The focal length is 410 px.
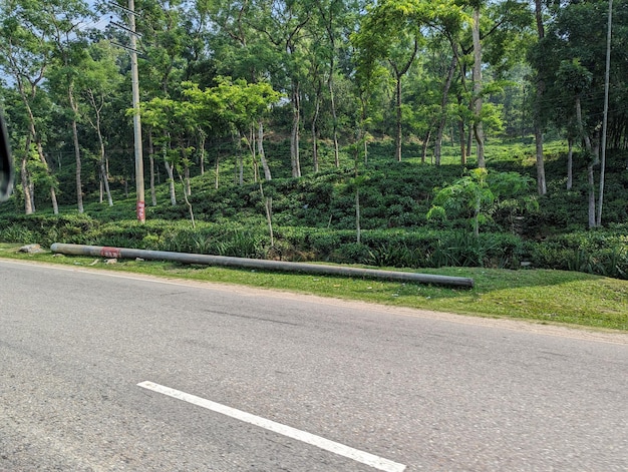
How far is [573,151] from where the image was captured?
24.8m

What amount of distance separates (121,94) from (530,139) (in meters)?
47.9

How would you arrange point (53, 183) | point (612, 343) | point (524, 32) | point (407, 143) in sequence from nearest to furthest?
point (612, 343) → point (524, 32) → point (53, 183) → point (407, 143)

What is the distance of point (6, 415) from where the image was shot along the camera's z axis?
3.61 m

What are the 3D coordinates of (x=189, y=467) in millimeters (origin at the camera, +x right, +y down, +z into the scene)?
(-863, 1601, 2852)

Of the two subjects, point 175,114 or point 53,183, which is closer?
point 175,114

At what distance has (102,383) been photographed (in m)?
4.20

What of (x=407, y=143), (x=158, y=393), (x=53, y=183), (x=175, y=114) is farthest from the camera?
(x=407, y=143)

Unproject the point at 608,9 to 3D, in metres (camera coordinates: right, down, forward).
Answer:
(11.51, -8.86, 16.14)

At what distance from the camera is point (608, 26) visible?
581 inches

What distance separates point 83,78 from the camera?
2909 cm

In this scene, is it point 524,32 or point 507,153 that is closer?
point 524,32

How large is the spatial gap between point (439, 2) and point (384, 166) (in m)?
11.2

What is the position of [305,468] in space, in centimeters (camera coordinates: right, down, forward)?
(-6, 159, 283)

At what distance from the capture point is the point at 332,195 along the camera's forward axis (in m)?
22.0

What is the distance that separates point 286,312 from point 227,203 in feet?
60.3

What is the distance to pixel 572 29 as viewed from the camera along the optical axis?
1720 cm

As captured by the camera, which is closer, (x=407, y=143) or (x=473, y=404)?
(x=473, y=404)

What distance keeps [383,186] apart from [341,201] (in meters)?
2.61

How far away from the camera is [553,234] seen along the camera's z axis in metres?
15.6

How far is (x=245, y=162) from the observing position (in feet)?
138

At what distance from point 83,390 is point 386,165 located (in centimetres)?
2415

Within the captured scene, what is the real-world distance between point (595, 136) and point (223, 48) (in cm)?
2270
